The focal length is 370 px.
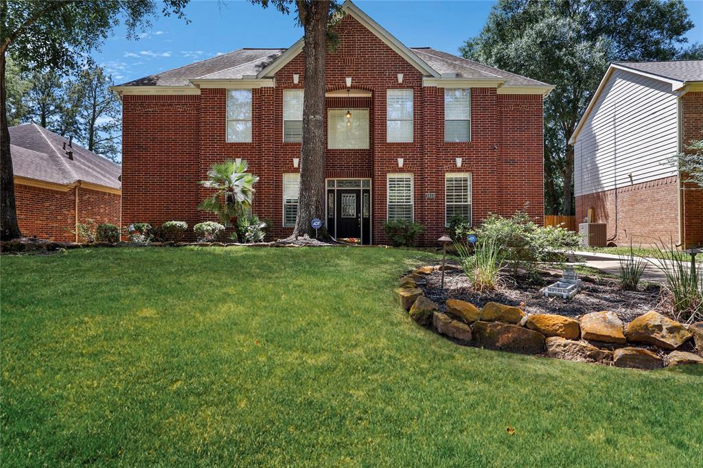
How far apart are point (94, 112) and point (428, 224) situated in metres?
31.4

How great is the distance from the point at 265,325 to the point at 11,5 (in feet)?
40.8

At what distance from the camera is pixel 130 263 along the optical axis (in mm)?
5965

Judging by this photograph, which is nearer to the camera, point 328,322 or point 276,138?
point 328,322

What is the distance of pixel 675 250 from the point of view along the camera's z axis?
12.6 meters

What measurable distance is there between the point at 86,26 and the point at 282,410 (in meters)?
13.9

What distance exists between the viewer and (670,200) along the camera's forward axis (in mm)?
13242

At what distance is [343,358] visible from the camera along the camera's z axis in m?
3.31

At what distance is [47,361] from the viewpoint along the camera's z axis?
3.05 metres

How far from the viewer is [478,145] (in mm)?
12828

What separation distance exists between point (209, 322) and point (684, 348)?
4.68 m

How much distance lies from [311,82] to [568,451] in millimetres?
10079

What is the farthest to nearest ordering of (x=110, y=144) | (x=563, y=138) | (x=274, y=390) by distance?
(x=110, y=144) → (x=563, y=138) → (x=274, y=390)

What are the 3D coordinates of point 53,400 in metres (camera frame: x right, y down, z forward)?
(-2.10, 1.18, 2.61)

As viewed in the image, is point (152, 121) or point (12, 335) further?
point (152, 121)

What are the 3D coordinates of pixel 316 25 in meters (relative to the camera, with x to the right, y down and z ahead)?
(-0.98, -5.93, 10.49)

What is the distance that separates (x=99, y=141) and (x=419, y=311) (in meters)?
35.9

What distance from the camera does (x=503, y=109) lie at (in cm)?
1310

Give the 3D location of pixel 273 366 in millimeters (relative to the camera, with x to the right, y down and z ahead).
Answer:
(-660, 1119, 3129)

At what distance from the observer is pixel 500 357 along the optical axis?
350 centimetres

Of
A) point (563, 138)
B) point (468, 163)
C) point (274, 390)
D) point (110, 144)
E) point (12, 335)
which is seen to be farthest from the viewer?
point (110, 144)

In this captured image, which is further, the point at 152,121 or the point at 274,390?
the point at 152,121

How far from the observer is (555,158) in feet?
88.5
